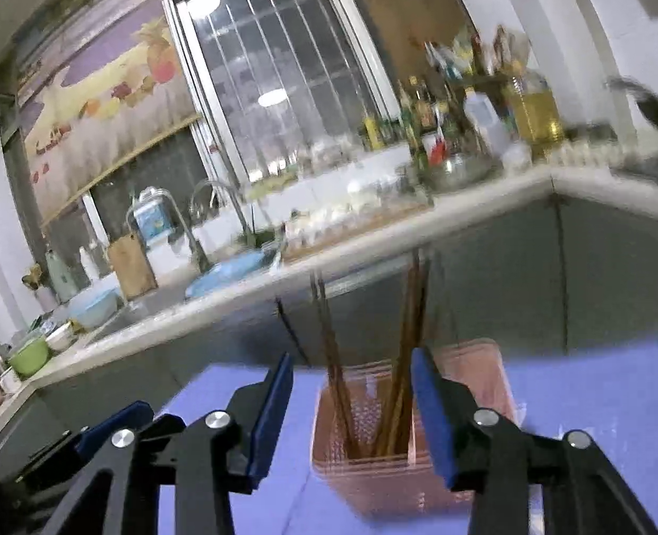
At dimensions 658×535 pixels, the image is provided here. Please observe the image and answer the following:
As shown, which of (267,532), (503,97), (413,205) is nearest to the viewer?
(267,532)

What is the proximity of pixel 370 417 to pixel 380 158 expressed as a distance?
104.0 cm

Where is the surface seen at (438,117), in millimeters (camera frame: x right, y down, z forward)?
(390, -549, 1053)

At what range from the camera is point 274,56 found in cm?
125.1

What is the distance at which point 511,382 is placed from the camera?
34.3 centimetres

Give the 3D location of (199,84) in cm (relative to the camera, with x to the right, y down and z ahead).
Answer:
(-56.1, -77.8, 115.6)

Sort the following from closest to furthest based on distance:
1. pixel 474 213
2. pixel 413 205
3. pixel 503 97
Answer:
1. pixel 474 213
2. pixel 413 205
3. pixel 503 97

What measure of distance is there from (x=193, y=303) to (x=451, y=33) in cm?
140.7

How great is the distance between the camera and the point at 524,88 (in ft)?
2.463

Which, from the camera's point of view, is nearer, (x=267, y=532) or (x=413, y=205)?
(x=267, y=532)

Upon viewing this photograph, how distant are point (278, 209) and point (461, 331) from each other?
0.776 m

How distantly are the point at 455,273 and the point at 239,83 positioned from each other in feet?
3.991

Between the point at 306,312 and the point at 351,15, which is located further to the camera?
the point at 351,15

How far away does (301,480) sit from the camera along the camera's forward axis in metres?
0.323

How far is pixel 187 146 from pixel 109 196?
0.467 m

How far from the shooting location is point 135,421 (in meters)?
0.162

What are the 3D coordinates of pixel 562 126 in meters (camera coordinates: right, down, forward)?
(0.775, -0.486, 0.816)

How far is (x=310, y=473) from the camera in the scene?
0.328 meters

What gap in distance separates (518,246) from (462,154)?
1.385 feet

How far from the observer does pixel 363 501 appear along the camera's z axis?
0.767 feet

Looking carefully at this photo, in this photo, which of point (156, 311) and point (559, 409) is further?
point (156, 311)

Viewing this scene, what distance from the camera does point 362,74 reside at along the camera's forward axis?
1.238 m

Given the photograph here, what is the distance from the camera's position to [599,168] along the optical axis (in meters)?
0.572
